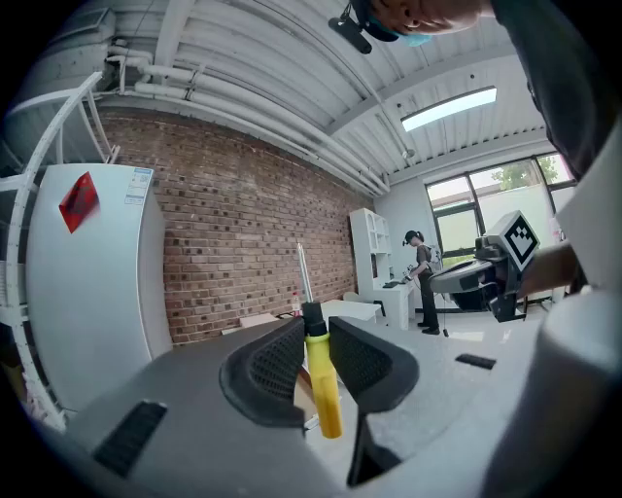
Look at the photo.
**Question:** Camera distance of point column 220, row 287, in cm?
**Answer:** About 94.1 cm.

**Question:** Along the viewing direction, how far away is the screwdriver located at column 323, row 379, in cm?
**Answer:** About 9.0 cm.

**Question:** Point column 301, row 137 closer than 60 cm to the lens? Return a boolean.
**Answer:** False

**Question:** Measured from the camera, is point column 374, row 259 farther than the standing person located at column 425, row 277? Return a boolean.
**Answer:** True

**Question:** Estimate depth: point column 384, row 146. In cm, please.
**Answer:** About 199.6 cm.

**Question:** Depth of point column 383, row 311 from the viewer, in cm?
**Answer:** About 170.1 cm.

